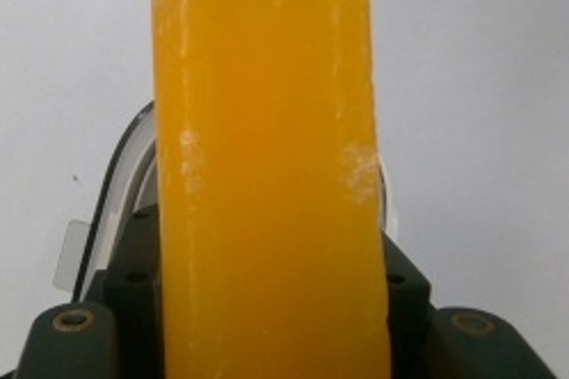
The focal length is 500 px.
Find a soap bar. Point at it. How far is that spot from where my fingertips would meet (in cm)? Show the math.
Where the fingertips would meet: at (234, 236), depth ~ 10.8 cm
Soap bar: at (275, 286), depth ~ 7.4 cm
Forward = object depth - fingertip depth = 7.4 - 10.8 = -3.4 cm
Right of the fingertips ~ 0.5 cm
Down from the fingertips ~ 0.9 cm
Distance = sqrt(forward**2 + right**2 + down**2) = sqrt((-3.4)**2 + 0.5**2 + 0.9**2) = 3.6 cm
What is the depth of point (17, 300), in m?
0.210
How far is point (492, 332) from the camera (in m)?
0.074
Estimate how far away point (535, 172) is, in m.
0.187
